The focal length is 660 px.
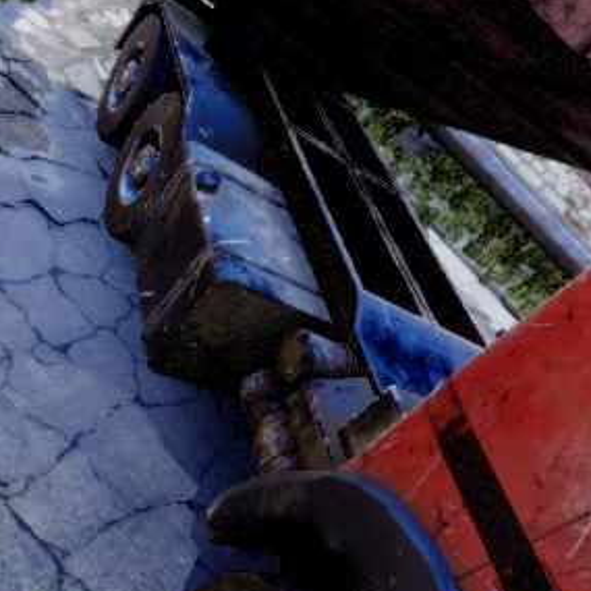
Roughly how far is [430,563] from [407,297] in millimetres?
2699

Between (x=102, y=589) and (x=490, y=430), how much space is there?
238 cm

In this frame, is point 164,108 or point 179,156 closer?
point 179,156

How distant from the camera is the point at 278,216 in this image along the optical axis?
4.55 metres

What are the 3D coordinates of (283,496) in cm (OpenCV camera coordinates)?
(-6, 82, 262)

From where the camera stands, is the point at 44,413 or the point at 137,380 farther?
the point at 137,380

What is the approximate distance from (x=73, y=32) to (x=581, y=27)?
6.27m

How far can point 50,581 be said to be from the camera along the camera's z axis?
10.5 ft

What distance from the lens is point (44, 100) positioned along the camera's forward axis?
673 cm

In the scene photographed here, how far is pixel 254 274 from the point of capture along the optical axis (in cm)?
373

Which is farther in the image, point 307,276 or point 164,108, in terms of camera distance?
point 164,108

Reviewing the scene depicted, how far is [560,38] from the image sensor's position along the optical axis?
3.60 metres

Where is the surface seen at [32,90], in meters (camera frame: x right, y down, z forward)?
(-2.66, -2.02, 6.66)

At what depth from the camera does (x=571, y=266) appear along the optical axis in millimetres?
14347

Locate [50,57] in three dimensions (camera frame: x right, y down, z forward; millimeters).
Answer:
(-2752, -2606, 7482)

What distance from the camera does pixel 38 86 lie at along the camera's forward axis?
22.4 feet

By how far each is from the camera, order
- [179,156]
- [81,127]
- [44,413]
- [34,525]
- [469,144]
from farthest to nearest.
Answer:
[469,144] → [81,127] → [179,156] → [44,413] → [34,525]

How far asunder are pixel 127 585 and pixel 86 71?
19.8 feet

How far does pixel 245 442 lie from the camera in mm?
5128

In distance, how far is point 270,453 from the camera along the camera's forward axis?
11.6 feet

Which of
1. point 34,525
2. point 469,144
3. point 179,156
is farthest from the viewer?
point 469,144

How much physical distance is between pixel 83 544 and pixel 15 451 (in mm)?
680

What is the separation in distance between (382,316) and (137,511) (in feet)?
6.29
